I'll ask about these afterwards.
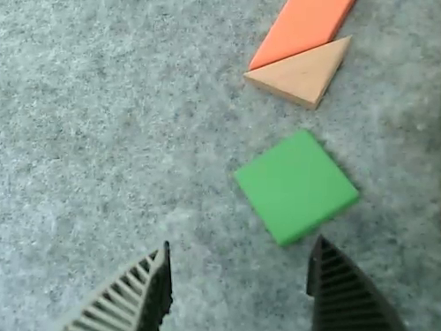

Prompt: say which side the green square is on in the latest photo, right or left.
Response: right

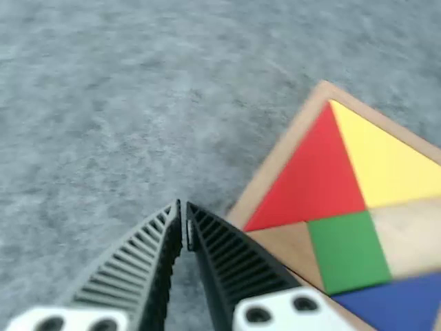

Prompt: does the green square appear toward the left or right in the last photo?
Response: right

